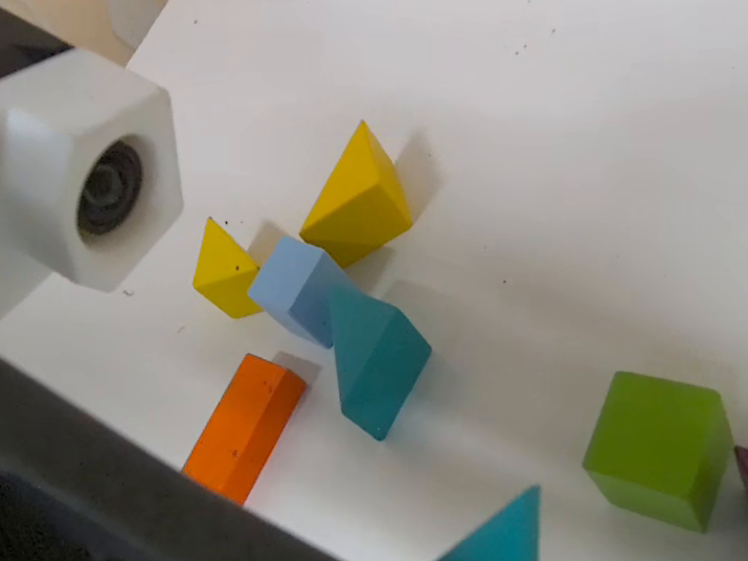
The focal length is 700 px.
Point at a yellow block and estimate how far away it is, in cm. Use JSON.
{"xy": [358, 217], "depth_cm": 30.9}
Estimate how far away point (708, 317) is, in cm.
23.1
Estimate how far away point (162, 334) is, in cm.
36.9
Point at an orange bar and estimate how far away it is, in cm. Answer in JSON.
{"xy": [261, 400], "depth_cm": 29.7}
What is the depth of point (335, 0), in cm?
43.4
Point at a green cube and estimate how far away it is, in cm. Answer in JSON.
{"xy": [658, 452], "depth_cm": 19.0}
